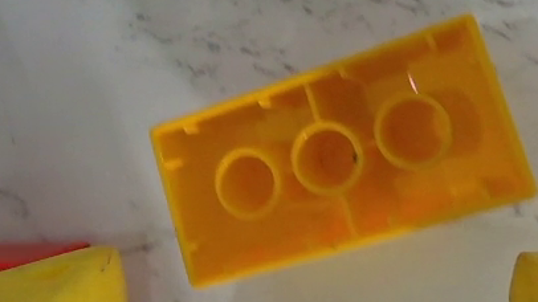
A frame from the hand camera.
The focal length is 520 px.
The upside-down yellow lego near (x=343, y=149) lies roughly 2.4 cm from the fingertips.
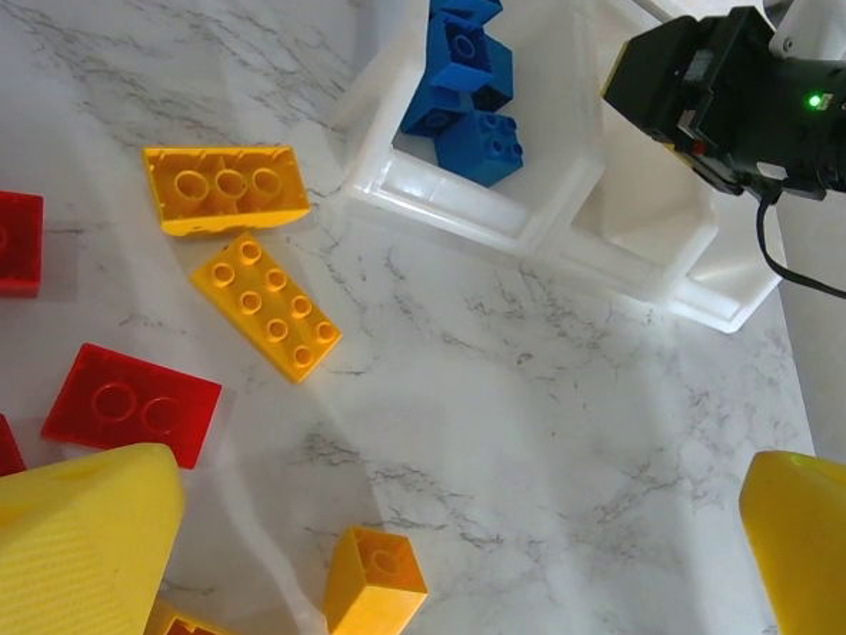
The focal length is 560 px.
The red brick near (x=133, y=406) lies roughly 14.8 cm from the fingertips.
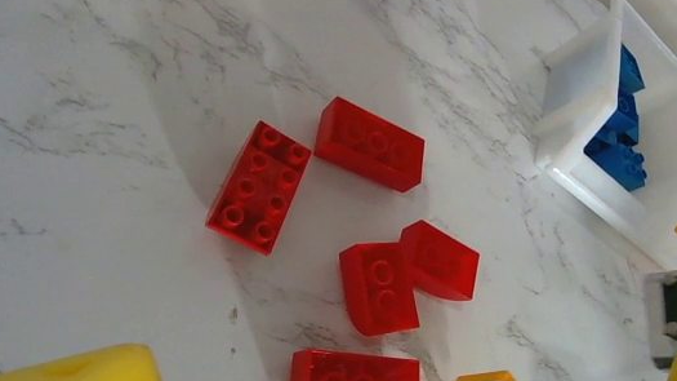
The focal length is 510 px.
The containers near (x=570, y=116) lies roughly 34.5 cm from the fingertips.
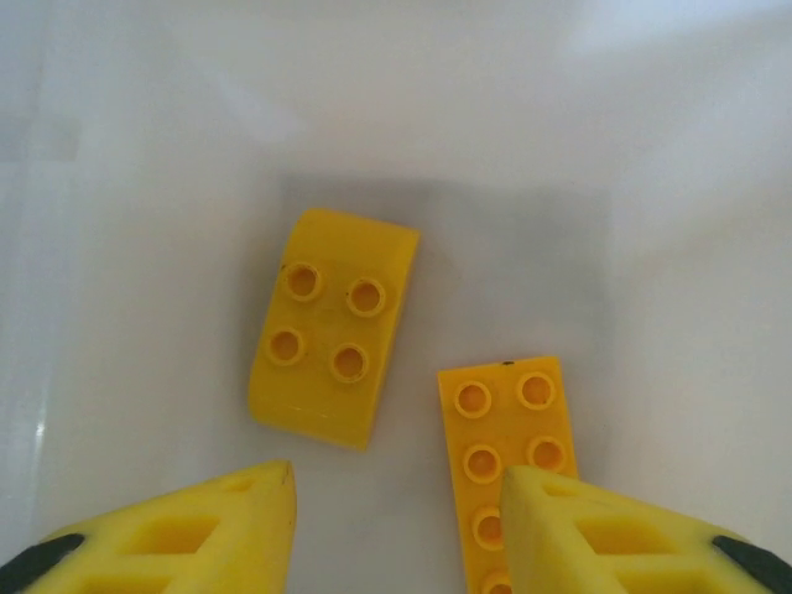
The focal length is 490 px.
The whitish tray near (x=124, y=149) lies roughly 13.4 cm from the fingertips.
